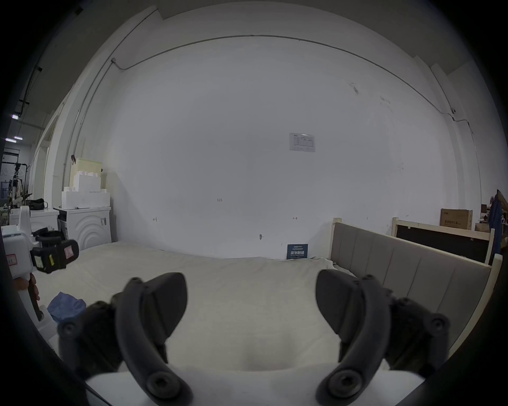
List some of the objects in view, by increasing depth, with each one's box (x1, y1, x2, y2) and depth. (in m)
1. white paper notice: [290, 133, 315, 152]; 1.176 m
2. dark blue sign: [287, 244, 308, 259]; 1.191 m

